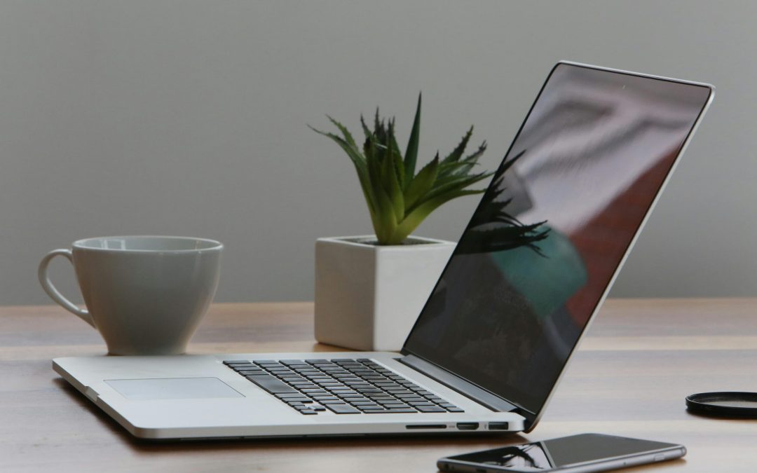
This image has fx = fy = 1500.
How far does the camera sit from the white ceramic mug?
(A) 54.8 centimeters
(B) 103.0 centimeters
B
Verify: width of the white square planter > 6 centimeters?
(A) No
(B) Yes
B
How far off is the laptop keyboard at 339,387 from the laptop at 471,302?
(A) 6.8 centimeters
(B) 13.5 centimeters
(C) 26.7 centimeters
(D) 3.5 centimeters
B
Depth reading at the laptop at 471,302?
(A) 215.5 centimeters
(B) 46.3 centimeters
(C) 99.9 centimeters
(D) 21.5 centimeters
C
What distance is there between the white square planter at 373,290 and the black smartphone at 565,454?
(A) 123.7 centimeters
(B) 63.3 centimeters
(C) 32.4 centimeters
C
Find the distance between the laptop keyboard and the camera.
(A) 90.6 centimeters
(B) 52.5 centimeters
A
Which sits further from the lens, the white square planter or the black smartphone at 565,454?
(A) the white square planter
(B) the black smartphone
A
